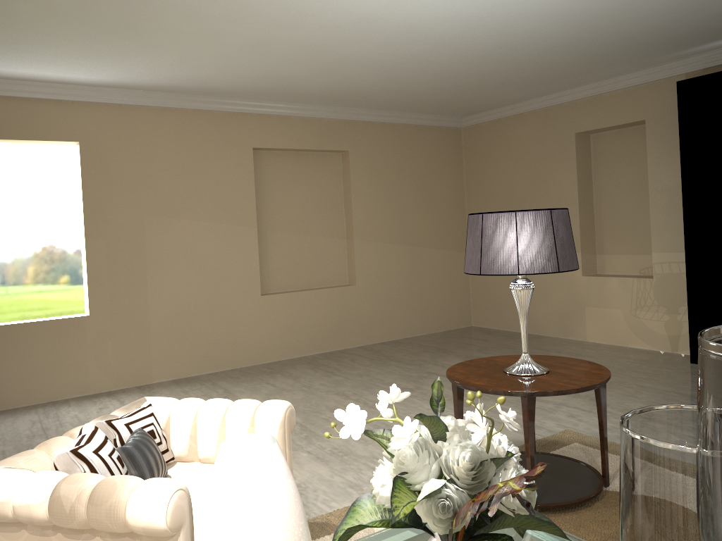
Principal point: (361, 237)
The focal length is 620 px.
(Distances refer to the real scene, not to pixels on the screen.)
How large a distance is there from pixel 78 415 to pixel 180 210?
5.87 ft

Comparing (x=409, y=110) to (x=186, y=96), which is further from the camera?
(x=409, y=110)

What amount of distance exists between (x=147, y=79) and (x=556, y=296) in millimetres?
4165

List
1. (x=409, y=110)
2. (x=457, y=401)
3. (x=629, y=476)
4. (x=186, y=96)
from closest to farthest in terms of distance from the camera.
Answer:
(x=629, y=476) → (x=457, y=401) → (x=186, y=96) → (x=409, y=110)

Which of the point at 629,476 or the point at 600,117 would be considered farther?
the point at 600,117

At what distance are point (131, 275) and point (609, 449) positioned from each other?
3.68m

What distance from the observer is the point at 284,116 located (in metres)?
5.78

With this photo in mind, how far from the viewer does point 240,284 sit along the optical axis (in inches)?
217

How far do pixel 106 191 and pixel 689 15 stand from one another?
4.28 metres

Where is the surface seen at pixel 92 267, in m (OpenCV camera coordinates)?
(-2.07, 0.23, 4.83)

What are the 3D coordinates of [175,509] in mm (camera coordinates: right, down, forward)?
(-448, 660, 1510)

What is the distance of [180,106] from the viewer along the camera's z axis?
5.21 m

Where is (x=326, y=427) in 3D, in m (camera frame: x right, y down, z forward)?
(-0.20, 1.12, 3.66)

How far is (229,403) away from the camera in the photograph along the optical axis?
2.28m

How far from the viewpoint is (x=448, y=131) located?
6.93 m

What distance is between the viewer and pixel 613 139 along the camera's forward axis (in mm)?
5737

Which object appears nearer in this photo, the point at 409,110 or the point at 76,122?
the point at 76,122

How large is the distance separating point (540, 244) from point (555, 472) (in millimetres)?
1028

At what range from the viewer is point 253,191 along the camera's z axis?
5594mm

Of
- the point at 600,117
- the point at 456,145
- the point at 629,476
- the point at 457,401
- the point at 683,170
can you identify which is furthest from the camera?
the point at 456,145

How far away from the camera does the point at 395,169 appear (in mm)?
6499

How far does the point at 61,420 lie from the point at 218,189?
2204 mm

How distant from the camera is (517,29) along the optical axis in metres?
3.97
